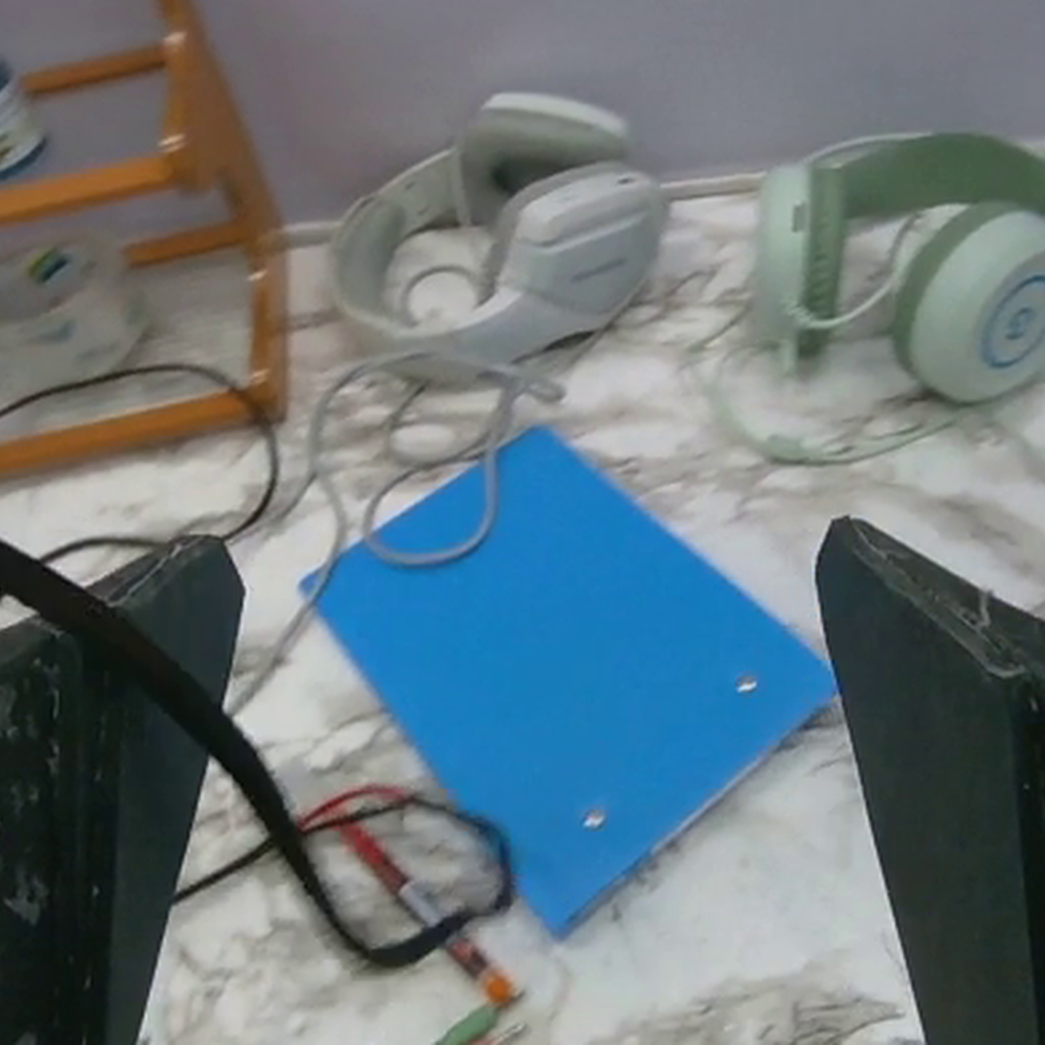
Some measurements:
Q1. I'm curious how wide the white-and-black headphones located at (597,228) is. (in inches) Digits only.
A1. 7.9

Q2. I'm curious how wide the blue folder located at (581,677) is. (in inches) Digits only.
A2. 6.2

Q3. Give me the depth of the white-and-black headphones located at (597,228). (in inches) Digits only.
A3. 23.1

